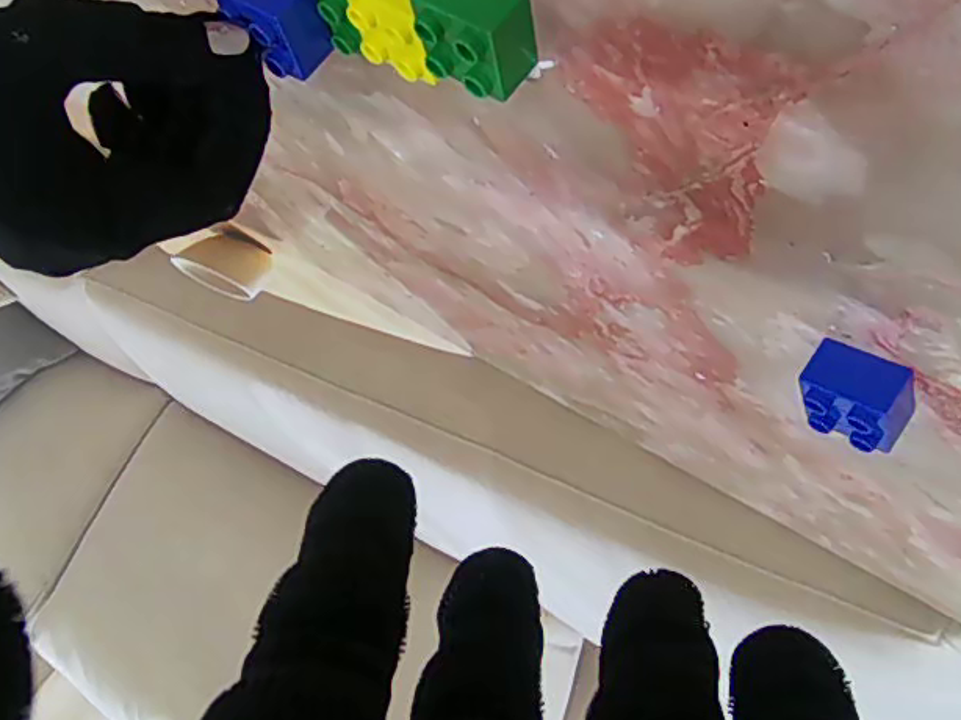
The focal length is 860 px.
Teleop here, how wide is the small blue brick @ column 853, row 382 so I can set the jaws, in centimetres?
roughly 2.7 cm
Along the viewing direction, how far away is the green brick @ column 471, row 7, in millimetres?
The green brick @ column 471, row 7 sits about 250 mm away.
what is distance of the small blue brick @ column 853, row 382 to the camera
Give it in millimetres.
Approximately 290 mm.
